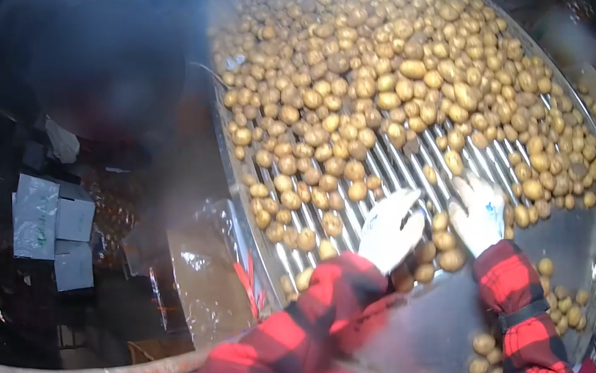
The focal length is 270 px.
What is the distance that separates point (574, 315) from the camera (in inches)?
11.14

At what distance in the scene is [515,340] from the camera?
208 millimetres

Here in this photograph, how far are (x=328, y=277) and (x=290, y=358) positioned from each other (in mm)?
122

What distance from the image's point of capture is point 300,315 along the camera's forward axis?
0.324 meters

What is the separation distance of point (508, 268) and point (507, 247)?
3.5 centimetres

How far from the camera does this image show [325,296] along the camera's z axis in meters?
0.327

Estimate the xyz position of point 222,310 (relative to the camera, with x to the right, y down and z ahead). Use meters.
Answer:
(-0.238, 0.358, 0.705)

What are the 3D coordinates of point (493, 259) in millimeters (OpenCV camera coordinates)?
(282, 105, 298)

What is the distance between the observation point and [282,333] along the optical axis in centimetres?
30.9

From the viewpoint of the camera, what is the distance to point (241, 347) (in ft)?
0.908

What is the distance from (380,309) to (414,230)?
23.9cm

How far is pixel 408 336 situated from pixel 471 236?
0.276m

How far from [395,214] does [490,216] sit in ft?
0.543

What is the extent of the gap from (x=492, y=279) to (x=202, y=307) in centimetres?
71.6

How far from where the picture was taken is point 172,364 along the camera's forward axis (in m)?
0.240

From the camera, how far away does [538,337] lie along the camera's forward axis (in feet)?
0.592

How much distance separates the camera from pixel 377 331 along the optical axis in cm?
49.0

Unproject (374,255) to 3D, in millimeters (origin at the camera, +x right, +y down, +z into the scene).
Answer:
(113, 104, 374)
